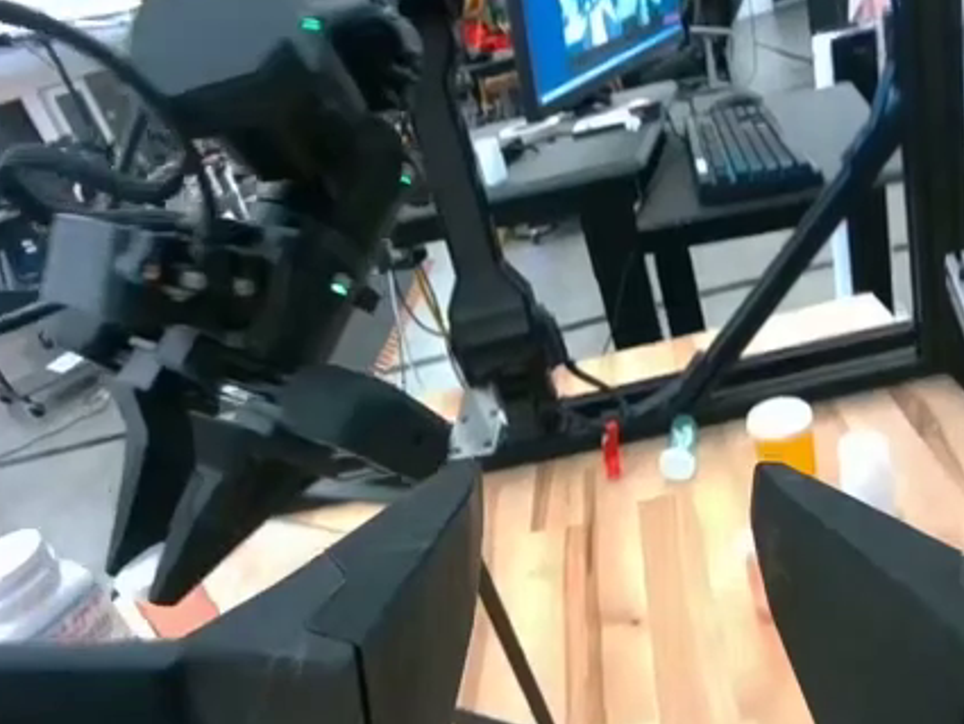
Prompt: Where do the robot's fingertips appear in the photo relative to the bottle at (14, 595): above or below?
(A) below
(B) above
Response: (B)

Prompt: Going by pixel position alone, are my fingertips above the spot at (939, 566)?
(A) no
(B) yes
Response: (B)

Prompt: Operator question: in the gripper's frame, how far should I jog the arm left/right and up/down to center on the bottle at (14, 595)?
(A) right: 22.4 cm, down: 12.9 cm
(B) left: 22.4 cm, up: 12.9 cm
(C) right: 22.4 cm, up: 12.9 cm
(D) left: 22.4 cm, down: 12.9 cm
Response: (D)

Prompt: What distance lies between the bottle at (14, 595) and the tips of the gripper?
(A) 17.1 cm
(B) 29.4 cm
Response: (B)

